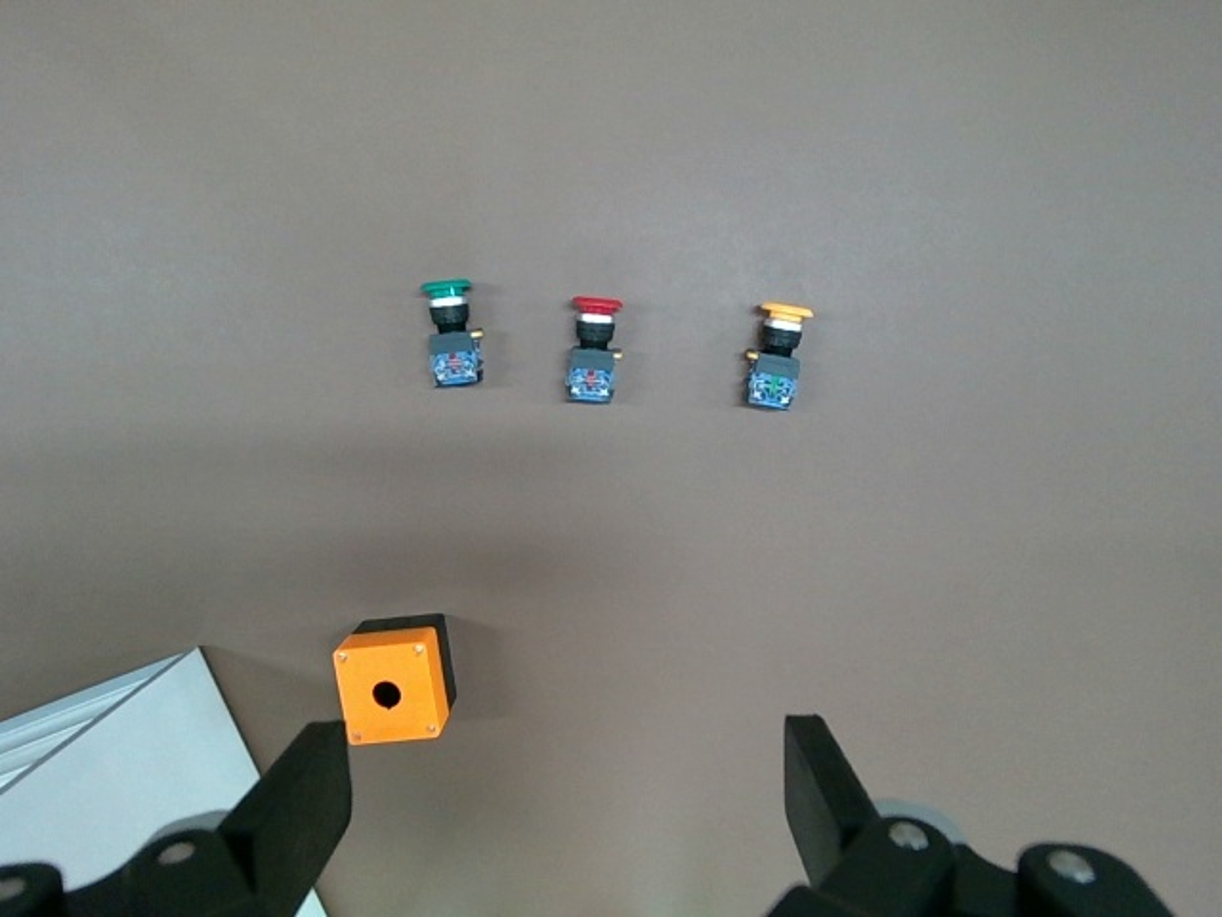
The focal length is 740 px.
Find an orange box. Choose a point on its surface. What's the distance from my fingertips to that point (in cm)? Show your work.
Where the fingertips would meet: at (567, 730), depth ≈ 16.4 cm
Orange box: at (392, 663), depth ≈ 55.7 cm
Ahead = object depth − fingertip depth = 55.7 − 16.4 = 39.3 cm
Right of the fingertips ≈ -15.8 cm
Down from the fingertips ≈ 9.3 cm
Straight-line distance = √(ahead² + right² + down²) = √(39.3² + (-15.8)² + 9.3²) = 43.4 cm
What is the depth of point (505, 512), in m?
0.600
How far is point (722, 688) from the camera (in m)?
0.622
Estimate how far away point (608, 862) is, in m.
0.651
